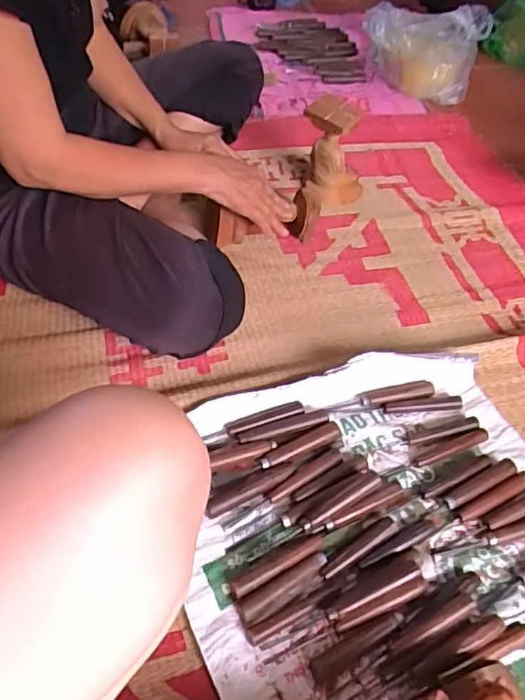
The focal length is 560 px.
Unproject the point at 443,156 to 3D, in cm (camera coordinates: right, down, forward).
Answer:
(39.4, -42.0, 122.6)

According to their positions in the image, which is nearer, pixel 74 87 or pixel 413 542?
pixel 413 542

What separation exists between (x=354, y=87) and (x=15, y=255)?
3.291 feet

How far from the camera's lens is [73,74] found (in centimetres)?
81.9

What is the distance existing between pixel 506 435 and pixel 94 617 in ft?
2.02

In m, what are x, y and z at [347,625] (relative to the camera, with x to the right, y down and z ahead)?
(0.087, 0.280, 0.574)

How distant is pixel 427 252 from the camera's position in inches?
39.91

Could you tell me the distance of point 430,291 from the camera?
935 millimetres

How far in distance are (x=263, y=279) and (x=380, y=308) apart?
19.6cm

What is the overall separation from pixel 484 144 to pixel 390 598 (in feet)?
3.50

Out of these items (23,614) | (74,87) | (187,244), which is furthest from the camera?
(74,87)

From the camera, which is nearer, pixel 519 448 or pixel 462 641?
pixel 462 641

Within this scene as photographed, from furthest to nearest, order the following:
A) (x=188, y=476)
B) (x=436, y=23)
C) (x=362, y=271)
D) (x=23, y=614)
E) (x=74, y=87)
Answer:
(x=436, y=23) → (x=362, y=271) → (x=74, y=87) → (x=188, y=476) → (x=23, y=614)

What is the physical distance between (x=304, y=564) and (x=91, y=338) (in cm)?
42.7

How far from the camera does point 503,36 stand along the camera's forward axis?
1576 millimetres

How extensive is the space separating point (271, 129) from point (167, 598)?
1.17 m

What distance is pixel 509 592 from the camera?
61.3cm

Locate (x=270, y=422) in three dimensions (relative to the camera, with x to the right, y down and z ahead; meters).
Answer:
(0.010, 0.094, 0.725)

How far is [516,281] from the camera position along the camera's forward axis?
97.5cm

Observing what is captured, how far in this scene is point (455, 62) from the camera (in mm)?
1362

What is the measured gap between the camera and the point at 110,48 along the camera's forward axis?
2.979 feet

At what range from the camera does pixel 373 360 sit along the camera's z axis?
0.75 metres

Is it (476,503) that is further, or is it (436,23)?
(436,23)
